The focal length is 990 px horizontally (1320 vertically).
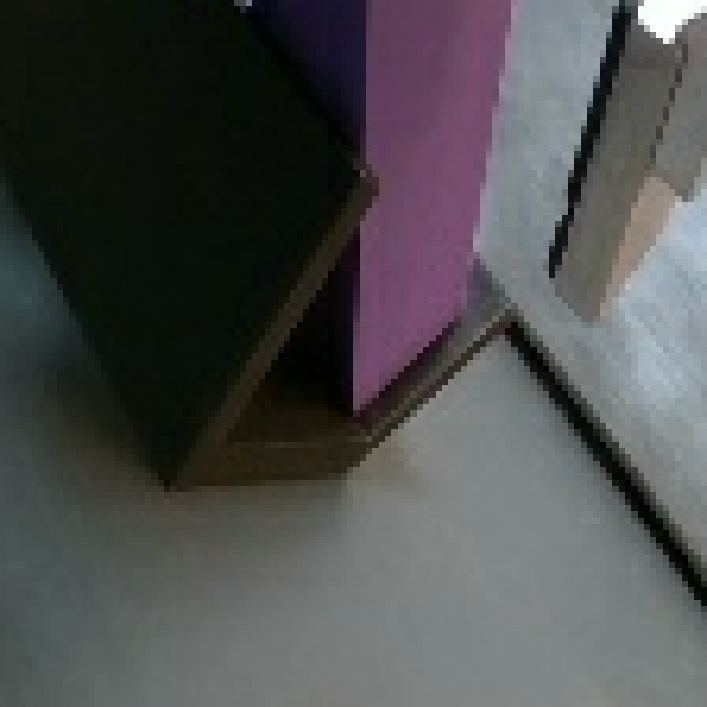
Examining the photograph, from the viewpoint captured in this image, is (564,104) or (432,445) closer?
(432,445)

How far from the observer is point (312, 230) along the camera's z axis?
0.472 ft

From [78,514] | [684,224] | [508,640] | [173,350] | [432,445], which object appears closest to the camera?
[78,514]

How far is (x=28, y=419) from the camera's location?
140 millimetres

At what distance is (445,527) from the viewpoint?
0.224 m

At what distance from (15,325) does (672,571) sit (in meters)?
0.249

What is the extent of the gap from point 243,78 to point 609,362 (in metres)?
0.246

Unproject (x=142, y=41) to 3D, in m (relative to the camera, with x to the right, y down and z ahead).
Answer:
(-0.035, -0.039, 0.161)

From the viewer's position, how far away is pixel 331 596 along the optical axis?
17.1 centimetres

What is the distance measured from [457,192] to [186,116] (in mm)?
49

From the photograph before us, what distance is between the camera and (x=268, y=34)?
0.501 feet

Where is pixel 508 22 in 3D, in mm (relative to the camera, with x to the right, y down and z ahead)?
(24, -39, 153)

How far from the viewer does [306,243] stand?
0.475 ft

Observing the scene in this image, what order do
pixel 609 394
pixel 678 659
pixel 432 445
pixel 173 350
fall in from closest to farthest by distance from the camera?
1. pixel 173 350
2. pixel 432 445
3. pixel 678 659
4. pixel 609 394

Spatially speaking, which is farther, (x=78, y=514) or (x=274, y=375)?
(x=274, y=375)

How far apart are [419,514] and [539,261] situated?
0.184m

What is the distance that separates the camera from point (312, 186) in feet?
0.473

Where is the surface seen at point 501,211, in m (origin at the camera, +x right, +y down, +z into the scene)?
(0.059, -0.043, 0.394)

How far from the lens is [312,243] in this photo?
0.472 feet

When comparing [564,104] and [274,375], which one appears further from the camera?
[564,104]

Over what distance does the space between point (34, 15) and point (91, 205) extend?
3.2 cm

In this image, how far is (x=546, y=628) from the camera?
0.230m

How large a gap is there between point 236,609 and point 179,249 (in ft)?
0.139
